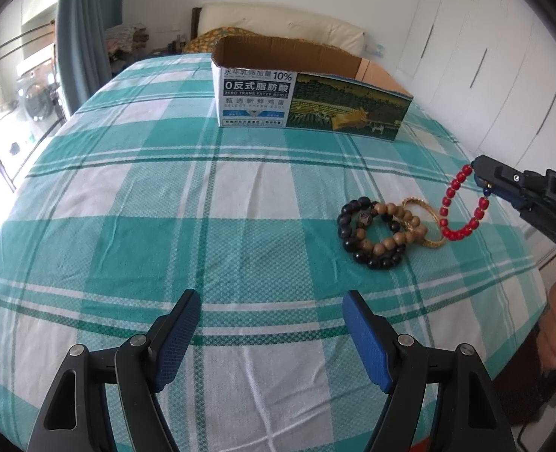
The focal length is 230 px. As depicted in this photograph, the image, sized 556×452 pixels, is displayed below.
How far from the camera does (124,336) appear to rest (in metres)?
0.111

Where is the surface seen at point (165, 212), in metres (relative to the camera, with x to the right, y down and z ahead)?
(-0.093, -0.012, 0.175)

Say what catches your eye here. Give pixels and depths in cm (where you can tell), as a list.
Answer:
- red bead bracelet (460,208)
- dark bead bracelet (351,231)
- bed (129,224): 16.1 cm

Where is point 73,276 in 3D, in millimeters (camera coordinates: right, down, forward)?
(-157, 38, 123)

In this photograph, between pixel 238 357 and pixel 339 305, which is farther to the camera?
pixel 339 305

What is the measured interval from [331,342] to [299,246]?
7.6 cm

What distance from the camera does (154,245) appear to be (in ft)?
0.509

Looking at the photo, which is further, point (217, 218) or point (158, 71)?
point (158, 71)

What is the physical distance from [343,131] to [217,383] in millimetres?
322

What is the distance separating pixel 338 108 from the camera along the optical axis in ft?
0.875

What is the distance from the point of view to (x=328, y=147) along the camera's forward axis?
27.3cm

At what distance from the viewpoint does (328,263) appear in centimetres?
17.2

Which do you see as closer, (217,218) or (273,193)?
(217,218)

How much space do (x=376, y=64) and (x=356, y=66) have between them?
2.10 inches

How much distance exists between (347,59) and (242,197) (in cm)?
39.4

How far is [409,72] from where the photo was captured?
195.2 cm

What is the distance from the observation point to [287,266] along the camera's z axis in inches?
6.50

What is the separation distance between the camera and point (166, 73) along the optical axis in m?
0.392
